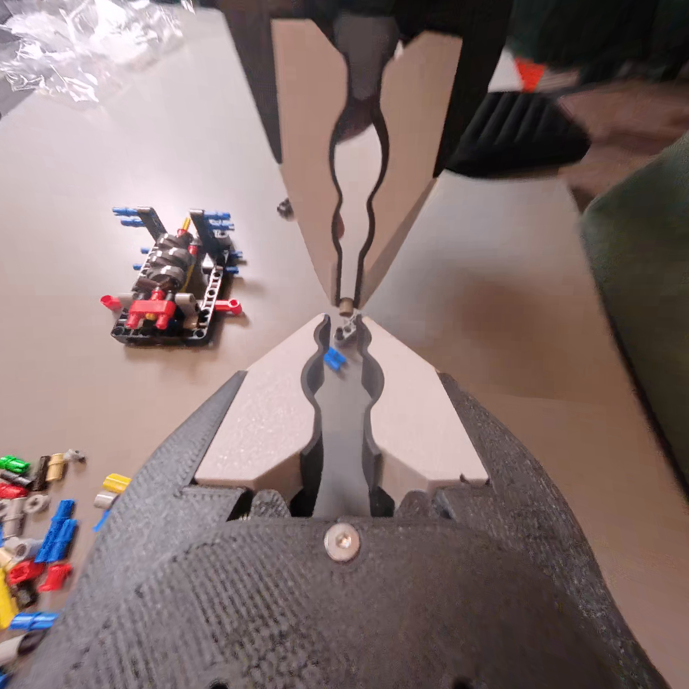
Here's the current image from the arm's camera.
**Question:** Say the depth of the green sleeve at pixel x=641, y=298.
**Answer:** 18.5 centimetres

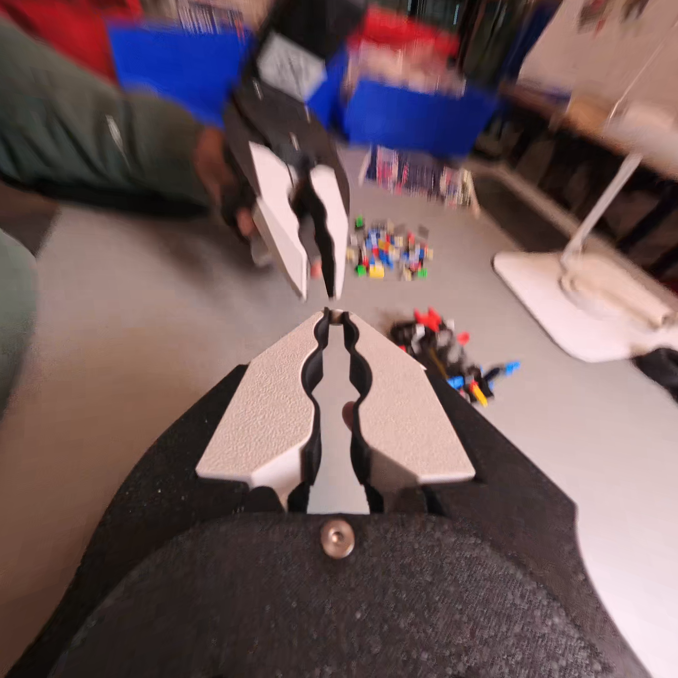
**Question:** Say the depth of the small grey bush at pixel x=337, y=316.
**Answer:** 14.6 centimetres

